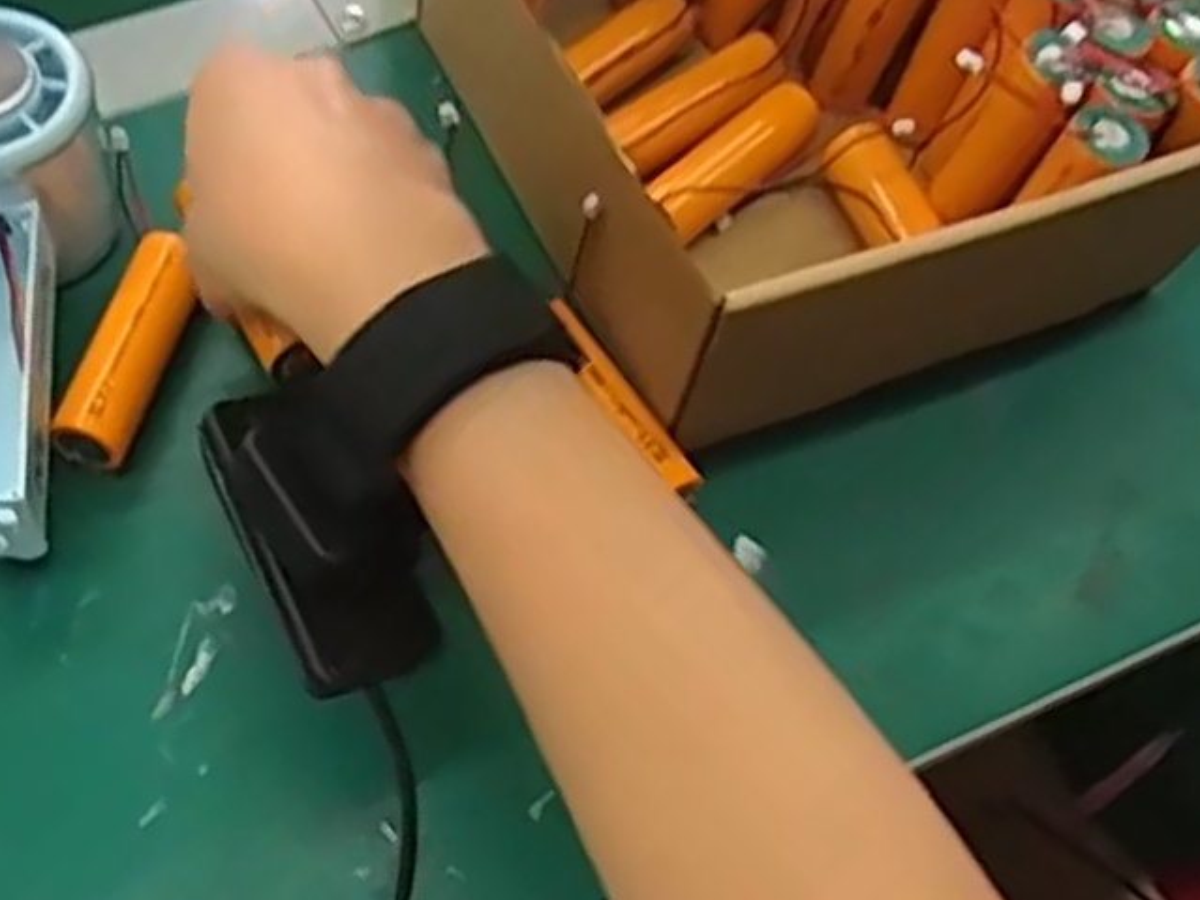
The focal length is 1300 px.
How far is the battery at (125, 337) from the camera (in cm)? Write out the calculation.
Opposite edges: (182, 241), (78, 465)
Real size ≈ 7.3 cm
Size in the image = √((182 - 78)² + (465 - 241)²) = 247 px
Distance = focal length · real size / size in the image = 1300 · 7.3 / 247 = 38.4 cm
